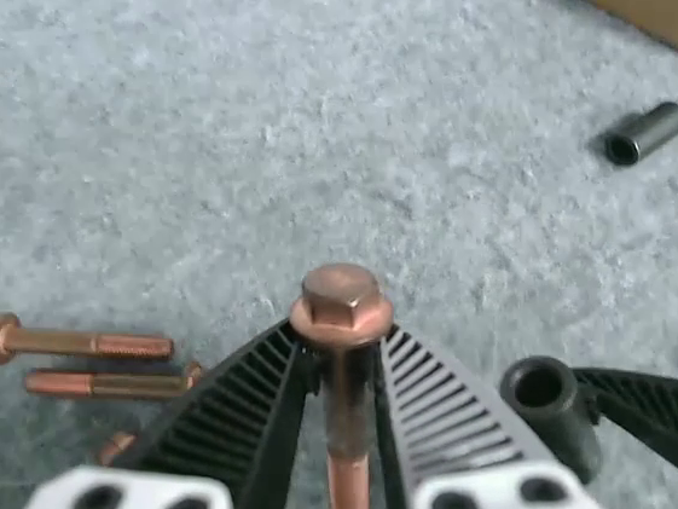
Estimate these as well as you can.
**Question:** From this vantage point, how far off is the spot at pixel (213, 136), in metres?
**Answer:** 0.266 metres or so.

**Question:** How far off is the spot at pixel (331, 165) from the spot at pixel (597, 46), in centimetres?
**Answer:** The distance is about 16.0 centimetres.

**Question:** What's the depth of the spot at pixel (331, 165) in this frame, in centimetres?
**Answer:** It's roughly 25.9 centimetres from the lens.

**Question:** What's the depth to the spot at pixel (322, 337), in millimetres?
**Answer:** Roughly 113 millimetres from the viewpoint.

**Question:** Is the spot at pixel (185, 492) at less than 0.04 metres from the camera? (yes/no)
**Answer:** no

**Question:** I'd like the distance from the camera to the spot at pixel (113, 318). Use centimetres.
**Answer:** Looks like 22.8 centimetres.

